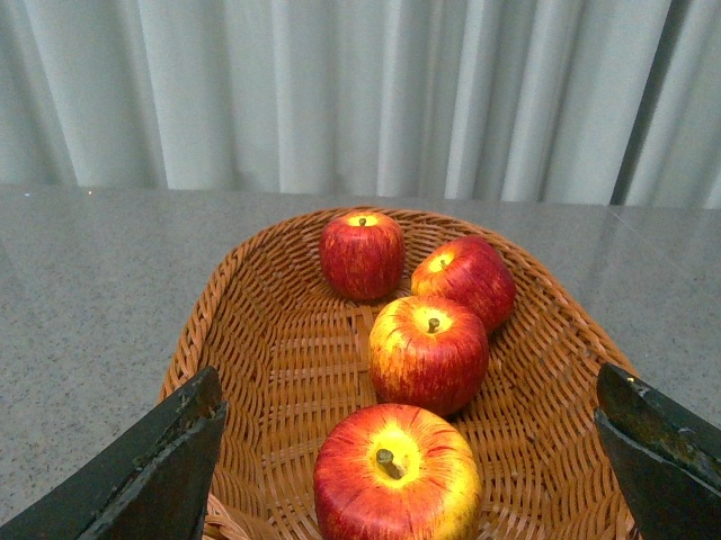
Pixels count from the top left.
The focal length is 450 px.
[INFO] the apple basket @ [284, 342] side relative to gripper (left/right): left
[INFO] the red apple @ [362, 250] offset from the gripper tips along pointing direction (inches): 9.0
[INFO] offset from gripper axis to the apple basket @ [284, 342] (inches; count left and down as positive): (2.6, 5.6)
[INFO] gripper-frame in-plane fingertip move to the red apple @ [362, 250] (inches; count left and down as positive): (0.3, 3.3)
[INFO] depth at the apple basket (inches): 13.2
